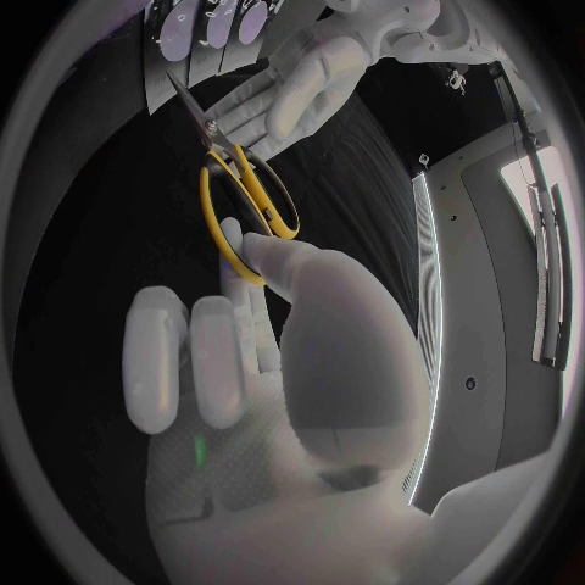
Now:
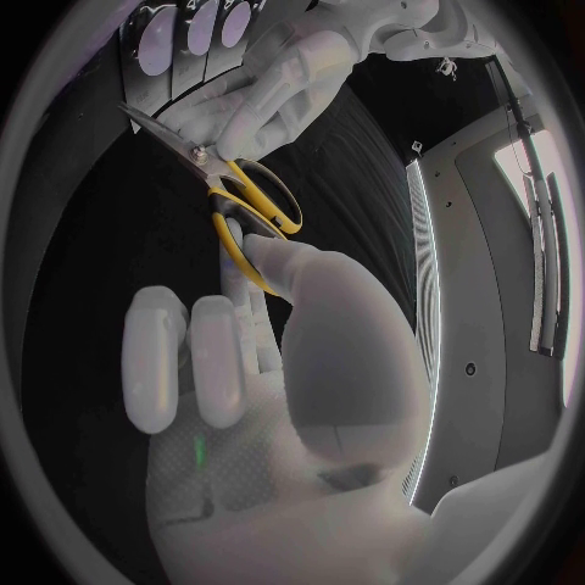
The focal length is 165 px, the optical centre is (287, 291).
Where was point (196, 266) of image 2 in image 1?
[201, 257]
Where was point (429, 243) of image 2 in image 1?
[433, 255]
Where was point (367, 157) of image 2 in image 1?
[374, 166]
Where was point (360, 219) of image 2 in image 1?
[365, 226]
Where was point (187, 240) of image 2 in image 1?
[193, 231]
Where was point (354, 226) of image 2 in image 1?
[358, 232]
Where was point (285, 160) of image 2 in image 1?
[293, 162]
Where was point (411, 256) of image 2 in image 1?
[414, 268]
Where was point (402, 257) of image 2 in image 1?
[406, 268]
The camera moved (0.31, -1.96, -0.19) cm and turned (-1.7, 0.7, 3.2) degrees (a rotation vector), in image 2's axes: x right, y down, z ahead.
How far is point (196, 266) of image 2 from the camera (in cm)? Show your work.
Same point in image 1: (201, 257)
Lens distortion: too large to triangulate
Estimated depth ≈ 43.0 cm
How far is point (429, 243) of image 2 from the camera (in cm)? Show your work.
Same point in image 1: (433, 255)
Lens distortion: too large to triangulate
Estimated depth ≈ 124.4 cm
